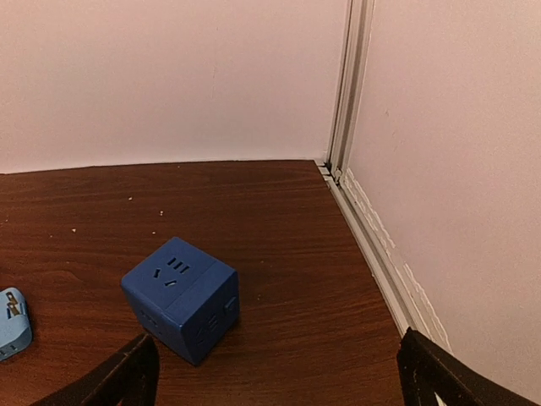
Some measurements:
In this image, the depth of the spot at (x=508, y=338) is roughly 14.4 centimeters.
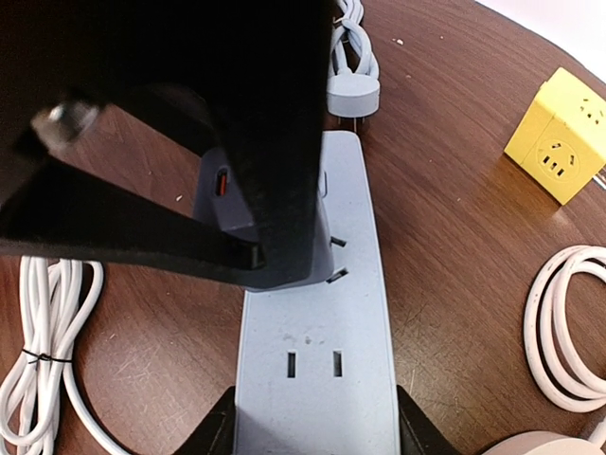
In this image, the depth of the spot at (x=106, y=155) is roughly 22.5 centimeters.
